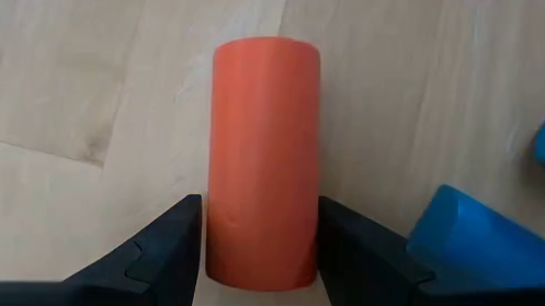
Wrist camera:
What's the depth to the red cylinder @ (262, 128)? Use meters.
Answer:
0.081m
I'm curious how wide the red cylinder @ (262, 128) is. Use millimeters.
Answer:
27mm
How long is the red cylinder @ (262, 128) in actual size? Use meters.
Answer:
0.058m
